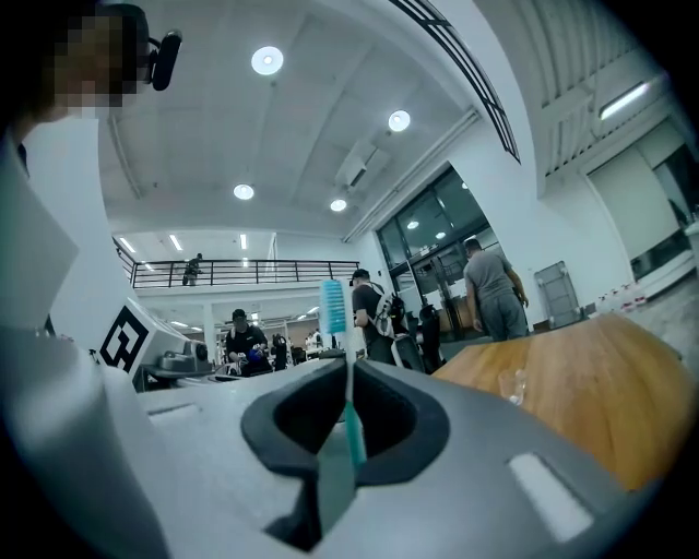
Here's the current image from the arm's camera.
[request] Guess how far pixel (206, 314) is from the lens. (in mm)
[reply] 3522 millimetres
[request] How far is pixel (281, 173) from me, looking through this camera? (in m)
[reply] 4.56 metres
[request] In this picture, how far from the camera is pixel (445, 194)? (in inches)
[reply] 161 inches
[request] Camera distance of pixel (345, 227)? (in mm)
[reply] 7407 millimetres
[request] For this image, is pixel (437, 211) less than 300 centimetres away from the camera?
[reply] No
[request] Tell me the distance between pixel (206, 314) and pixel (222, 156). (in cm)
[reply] 446 centimetres
